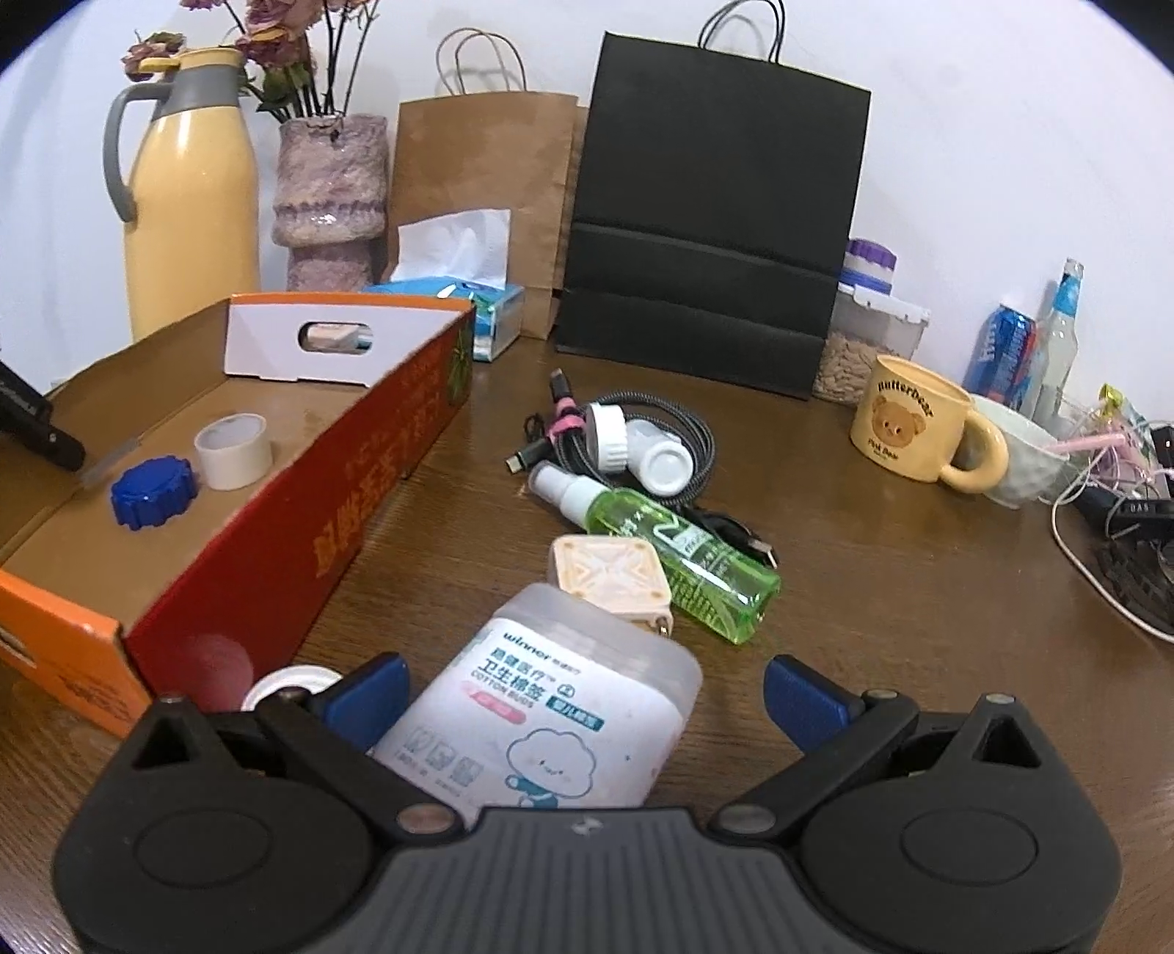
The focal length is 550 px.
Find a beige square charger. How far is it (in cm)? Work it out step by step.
Pixel: (610, 577)
Opposite edges: (551, 543), (671, 595)
Span in pixels = √((671 − 551)² + (595 − 543)²) = 131 px
Real span ≈ 4.8 cm
Distance = focal length × real span / span in pixels = 550 × 4.8 / 131 = 20.2 cm
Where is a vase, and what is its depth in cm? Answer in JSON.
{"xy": [331, 191], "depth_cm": 44.1}
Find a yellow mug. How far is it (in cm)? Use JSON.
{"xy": [918, 426], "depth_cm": 36.7}
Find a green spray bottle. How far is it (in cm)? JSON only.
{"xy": [661, 544], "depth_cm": 22.1}
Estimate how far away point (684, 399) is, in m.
0.449
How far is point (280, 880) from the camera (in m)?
0.040
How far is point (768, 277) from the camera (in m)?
0.446
